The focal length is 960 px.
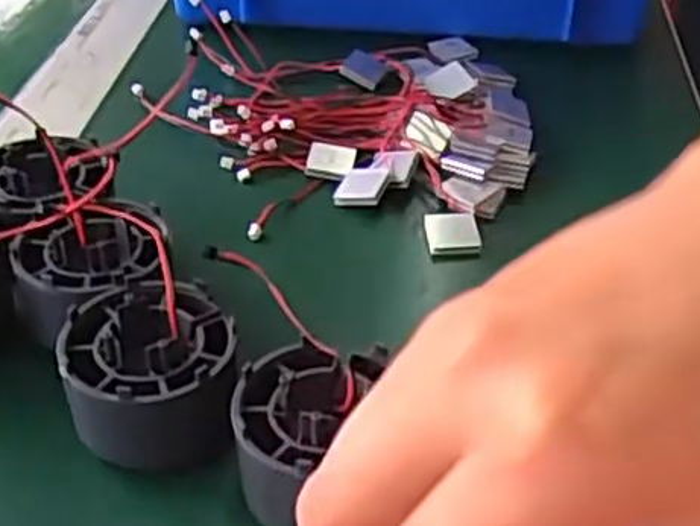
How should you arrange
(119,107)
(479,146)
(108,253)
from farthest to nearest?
1. (119,107)
2. (479,146)
3. (108,253)

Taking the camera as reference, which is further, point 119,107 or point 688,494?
point 119,107

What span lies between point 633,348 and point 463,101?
317 mm

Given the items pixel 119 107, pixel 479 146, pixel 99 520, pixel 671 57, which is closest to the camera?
pixel 99 520

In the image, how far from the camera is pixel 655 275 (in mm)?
172

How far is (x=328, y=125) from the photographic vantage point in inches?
17.67

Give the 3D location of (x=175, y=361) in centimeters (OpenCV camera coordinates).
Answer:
(-5.1, 2.9, 28.3)

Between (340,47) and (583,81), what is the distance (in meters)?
0.136

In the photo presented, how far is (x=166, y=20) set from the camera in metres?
0.554

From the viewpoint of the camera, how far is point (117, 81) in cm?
48.5

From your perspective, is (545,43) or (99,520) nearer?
(99,520)

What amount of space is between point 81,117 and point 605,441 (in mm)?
379

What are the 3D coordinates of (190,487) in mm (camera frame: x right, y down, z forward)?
(-47, 67, 286)

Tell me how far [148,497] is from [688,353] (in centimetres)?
18.1

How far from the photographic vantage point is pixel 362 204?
40.6 centimetres

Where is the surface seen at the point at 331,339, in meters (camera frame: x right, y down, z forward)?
(-0.008, 0.032, 0.398)

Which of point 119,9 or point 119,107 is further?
point 119,9

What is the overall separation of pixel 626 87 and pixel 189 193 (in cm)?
23.9

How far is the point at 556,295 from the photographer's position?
0.171 metres

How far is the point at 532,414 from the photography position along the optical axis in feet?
0.502

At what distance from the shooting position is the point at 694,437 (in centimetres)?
15.4

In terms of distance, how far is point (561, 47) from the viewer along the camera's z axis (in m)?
0.527

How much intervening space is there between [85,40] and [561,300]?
421mm
